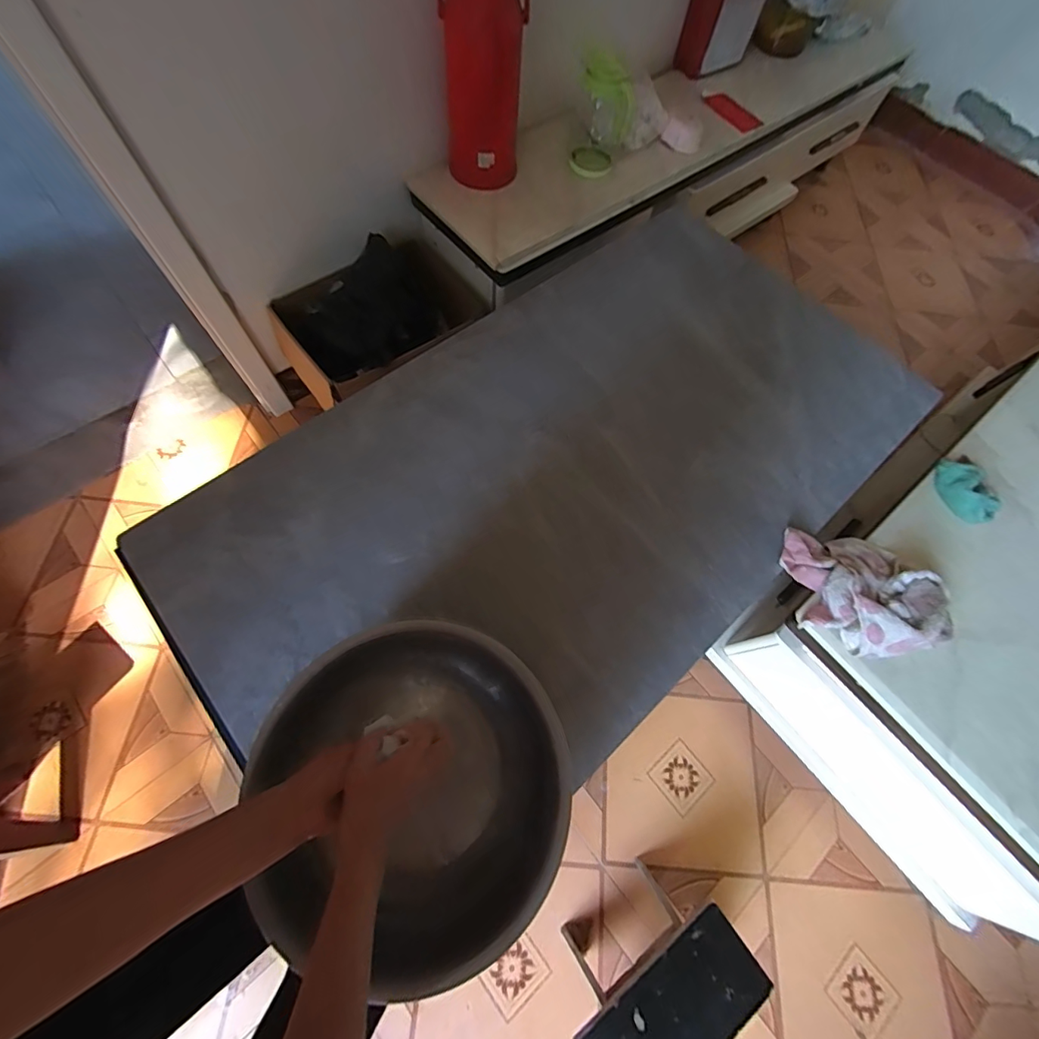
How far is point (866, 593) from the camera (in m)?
0.670
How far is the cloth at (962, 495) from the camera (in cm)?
82.0
